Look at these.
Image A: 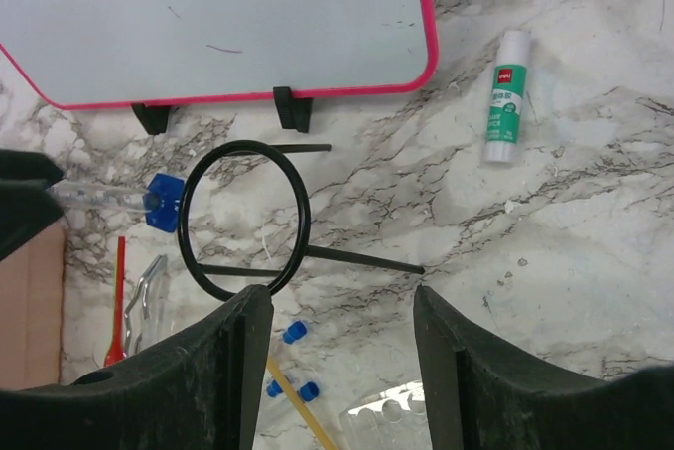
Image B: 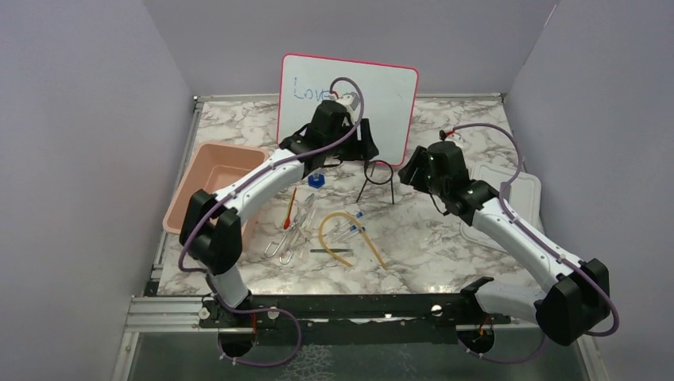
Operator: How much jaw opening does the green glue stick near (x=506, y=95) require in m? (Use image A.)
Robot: About 0.020 m
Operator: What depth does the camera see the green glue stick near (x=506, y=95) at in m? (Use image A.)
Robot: About 0.262 m
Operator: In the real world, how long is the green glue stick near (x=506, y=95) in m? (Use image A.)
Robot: About 0.082 m
